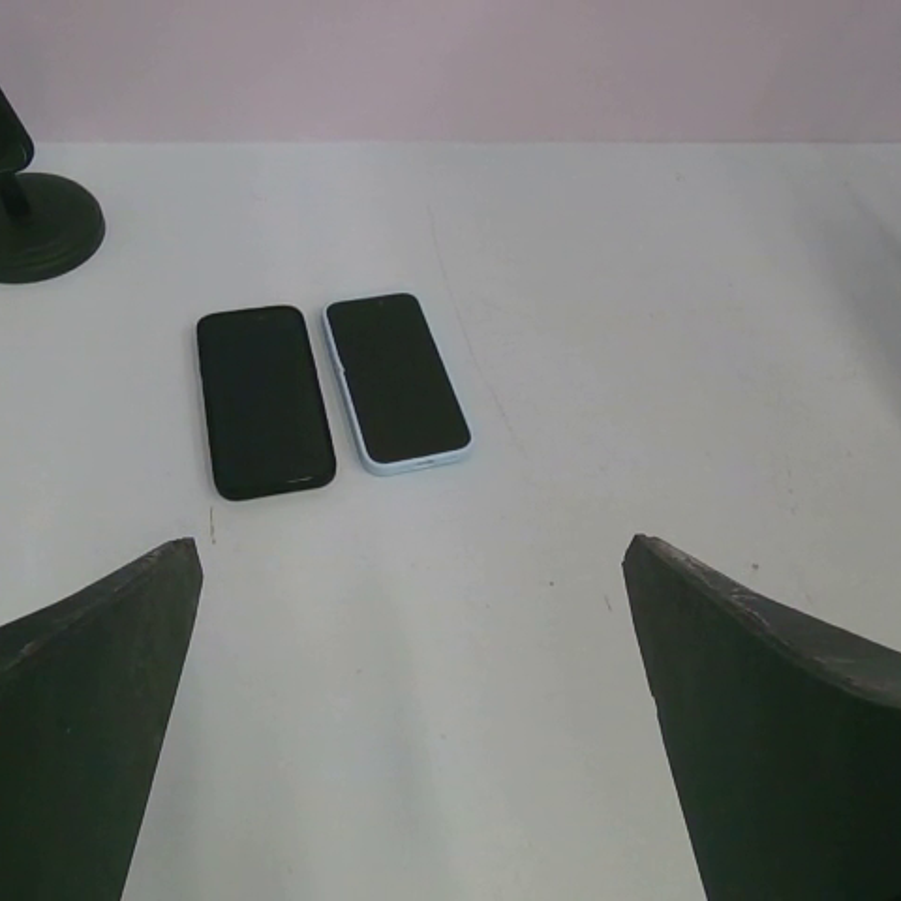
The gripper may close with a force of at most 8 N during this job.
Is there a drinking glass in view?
No, there isn't one.
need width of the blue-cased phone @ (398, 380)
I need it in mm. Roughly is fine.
Best guess: 73 mm.
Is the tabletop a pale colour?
Yes, the tabletop is a pale, whitish colour.
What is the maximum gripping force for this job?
The maximum gripping force is 8 N.
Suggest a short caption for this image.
Two phones side by side on a table
